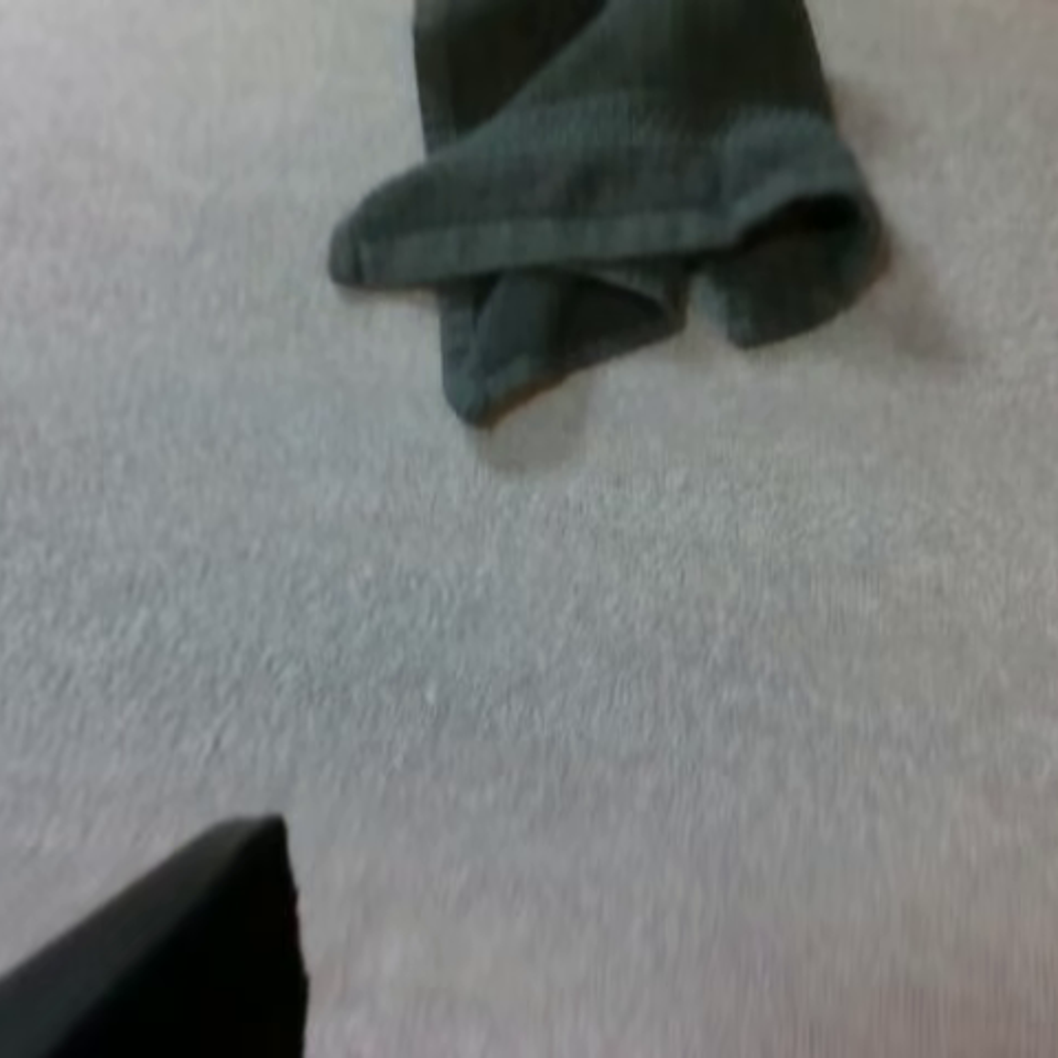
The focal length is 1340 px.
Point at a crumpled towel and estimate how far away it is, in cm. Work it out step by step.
Location: (613, 190)
Edge pixels: (331, 245), (832, 105)
Span in pixels = √((832 − 331)² + (245 − 105)²) = 520 px
True span ≈ 19.7 cm
Depth = focal length × true span / span in pixels = 1340 × 19.7 / 520 = 50.8 cm
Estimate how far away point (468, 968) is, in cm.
38.1
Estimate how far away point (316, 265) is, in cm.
50.0
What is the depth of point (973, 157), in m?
0.528
